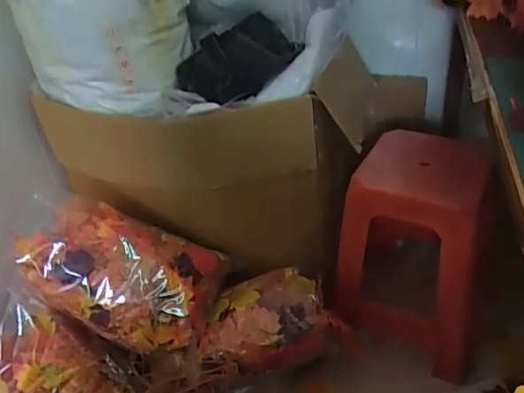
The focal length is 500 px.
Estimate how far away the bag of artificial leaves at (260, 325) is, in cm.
113.7
